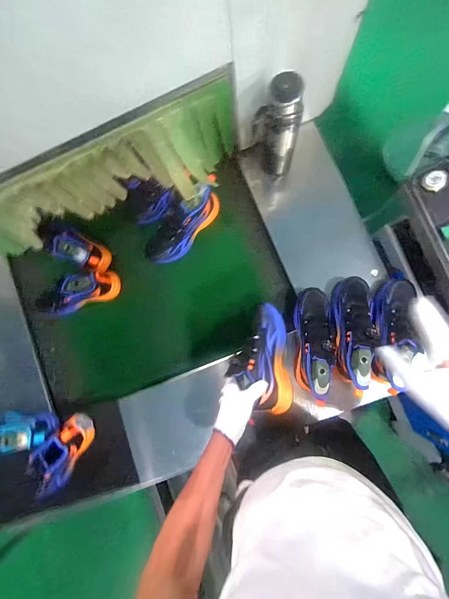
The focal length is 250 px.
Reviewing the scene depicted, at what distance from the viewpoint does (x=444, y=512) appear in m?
0.953

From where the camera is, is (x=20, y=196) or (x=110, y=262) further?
(x=110, y=262)

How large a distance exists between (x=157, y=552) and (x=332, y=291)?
0.628 meters

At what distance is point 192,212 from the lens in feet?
2.210

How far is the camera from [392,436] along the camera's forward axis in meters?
1.163

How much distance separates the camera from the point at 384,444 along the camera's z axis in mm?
1178

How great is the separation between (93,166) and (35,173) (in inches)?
4.80

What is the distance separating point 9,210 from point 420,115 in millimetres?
1656

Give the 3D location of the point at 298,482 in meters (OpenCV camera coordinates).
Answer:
(0.120, 0.299, 0.416)

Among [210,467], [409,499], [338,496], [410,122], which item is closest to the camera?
[338,496]

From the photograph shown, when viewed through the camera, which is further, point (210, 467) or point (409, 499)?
point (409, 499)

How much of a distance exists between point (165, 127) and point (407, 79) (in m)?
1.303

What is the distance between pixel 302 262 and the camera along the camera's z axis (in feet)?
2.350

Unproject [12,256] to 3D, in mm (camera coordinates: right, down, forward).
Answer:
(-648, -131, 778)

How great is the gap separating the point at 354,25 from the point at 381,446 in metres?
1.478

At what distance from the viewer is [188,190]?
0.656 m

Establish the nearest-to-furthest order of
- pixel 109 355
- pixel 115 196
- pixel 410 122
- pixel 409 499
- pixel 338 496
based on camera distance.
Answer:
pixel 338 496 → pixel 115 196 → pixel 109 355 → pixel 409 499 → pixel 410 122

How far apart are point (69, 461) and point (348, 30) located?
1.180 metres

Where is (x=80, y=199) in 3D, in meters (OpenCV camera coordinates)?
(-0.381, -0.264, 0.672)

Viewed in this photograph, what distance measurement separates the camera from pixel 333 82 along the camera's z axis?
576 millimetres

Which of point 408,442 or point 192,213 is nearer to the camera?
point 192,213

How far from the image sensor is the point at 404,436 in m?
1.119

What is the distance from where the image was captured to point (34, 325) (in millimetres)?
751
